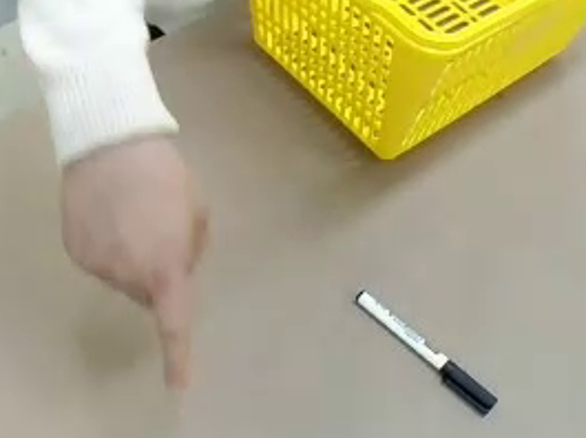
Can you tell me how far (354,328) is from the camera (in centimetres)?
61.6

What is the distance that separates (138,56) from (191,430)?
26.3 centimetres

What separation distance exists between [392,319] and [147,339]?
0.190 metres

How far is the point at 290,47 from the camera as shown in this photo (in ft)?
2.305

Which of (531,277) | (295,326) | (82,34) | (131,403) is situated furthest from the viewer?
(531,277)

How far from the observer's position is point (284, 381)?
0.586 meters

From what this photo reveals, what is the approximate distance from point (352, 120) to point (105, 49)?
0.894ft

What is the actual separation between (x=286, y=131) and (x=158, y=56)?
0.150m

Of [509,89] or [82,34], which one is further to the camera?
[509,89]

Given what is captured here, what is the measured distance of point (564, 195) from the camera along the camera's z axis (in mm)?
711

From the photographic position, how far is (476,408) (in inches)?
23.14

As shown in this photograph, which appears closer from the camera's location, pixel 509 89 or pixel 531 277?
pixel 531 277

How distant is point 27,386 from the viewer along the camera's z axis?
563 millimetres

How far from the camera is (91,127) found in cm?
46.9

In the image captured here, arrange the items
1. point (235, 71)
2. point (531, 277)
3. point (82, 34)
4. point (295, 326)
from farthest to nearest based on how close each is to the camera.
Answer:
point (235, 71) > point (531, 277) > point (295, 326) > point (82, 34)

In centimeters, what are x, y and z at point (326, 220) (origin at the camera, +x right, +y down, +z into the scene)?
(2.7, 0.1, 66.9)

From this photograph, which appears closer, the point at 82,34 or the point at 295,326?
the point at 82,34

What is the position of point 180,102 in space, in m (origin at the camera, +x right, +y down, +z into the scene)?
(-0.103, -0.106, 0.722)

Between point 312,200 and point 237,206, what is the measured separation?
6.4cm

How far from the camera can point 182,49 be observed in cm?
75.8

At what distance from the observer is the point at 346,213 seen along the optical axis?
675mm

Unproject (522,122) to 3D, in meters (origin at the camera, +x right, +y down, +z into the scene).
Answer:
(0.223, -0.096, 0.756)

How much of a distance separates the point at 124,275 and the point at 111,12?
169mm
